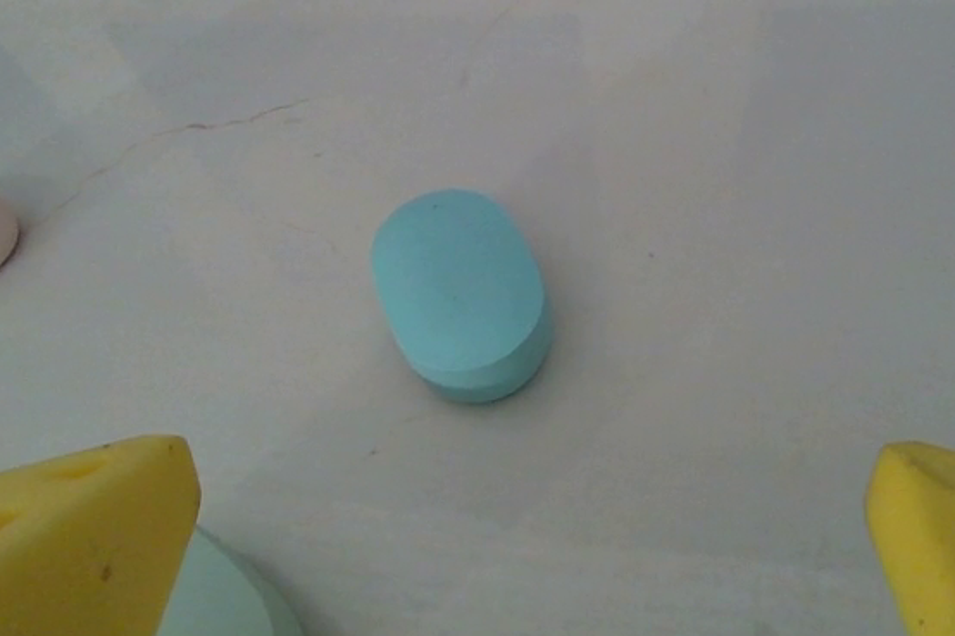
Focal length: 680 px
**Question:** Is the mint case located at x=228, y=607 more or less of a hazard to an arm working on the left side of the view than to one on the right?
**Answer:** more

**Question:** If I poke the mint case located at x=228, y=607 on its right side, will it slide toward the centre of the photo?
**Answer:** no

